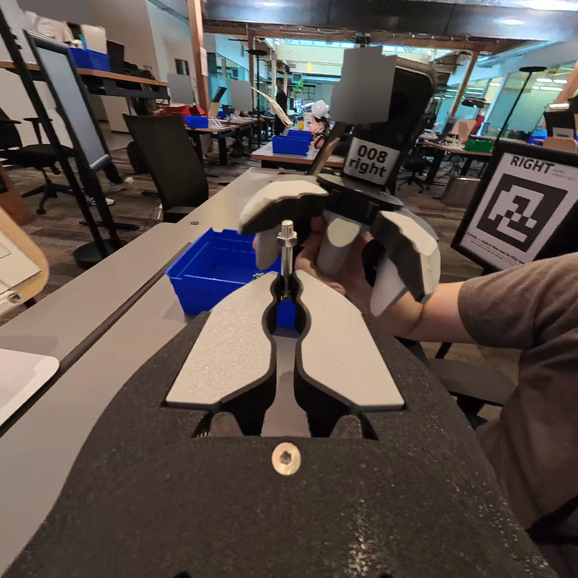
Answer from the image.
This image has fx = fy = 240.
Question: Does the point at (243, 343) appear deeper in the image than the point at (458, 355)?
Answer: nope

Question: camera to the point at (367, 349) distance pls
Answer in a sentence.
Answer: It's roughly 0.3 feet from the lens.

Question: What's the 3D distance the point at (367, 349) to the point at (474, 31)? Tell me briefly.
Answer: Looks like 23.5 feet.

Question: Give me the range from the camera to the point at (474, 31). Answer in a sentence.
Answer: The point at (474, 31) sits about 14.3 feet away.

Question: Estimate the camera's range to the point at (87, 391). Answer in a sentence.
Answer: It's 1.1 feet away.

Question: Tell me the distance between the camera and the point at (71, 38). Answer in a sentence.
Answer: The depth is 5.5 feet.

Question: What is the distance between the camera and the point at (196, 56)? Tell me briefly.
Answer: Close to 16.0 feet.

